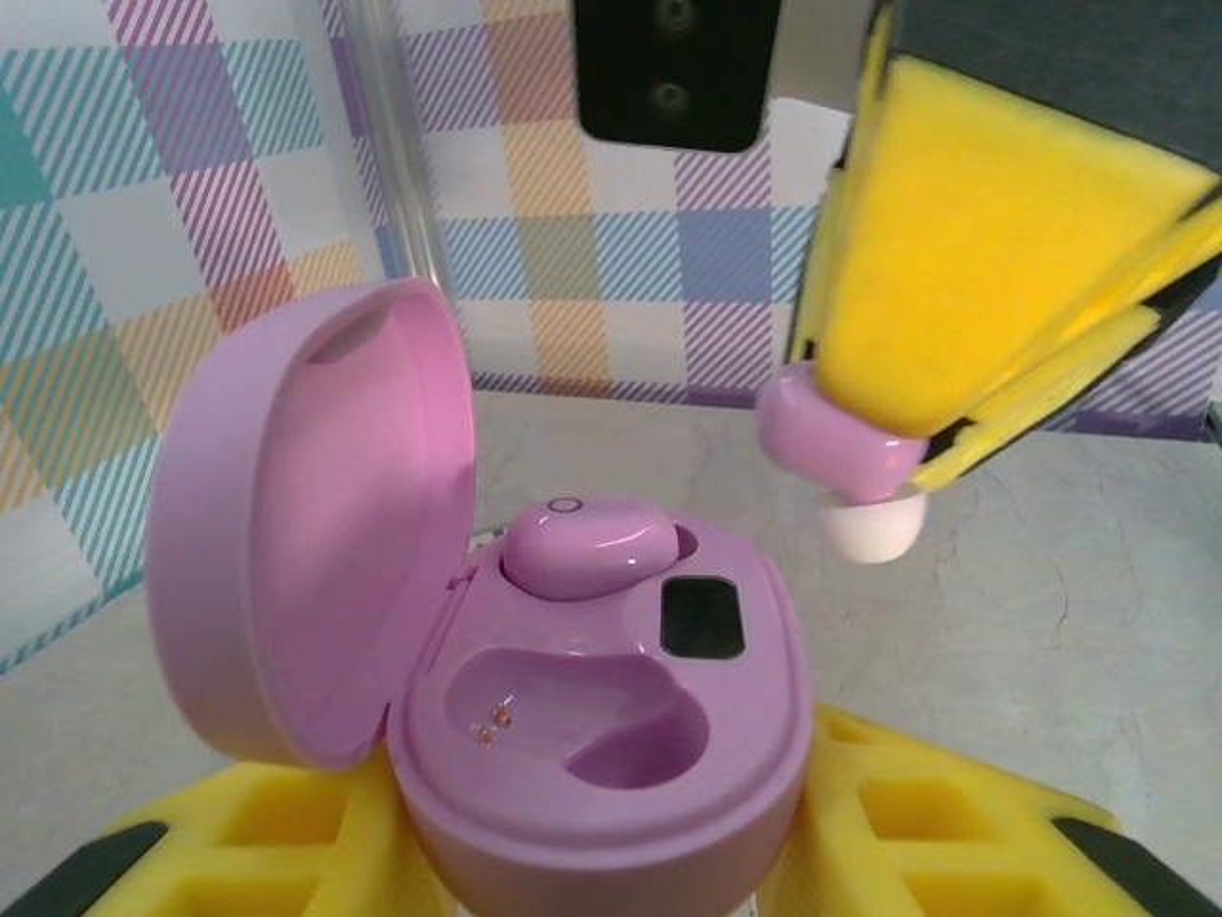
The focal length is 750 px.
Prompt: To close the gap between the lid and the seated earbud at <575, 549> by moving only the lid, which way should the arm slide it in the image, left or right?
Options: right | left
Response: right

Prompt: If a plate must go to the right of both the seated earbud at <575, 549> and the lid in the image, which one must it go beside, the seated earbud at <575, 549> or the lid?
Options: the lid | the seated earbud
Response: the seated earbud

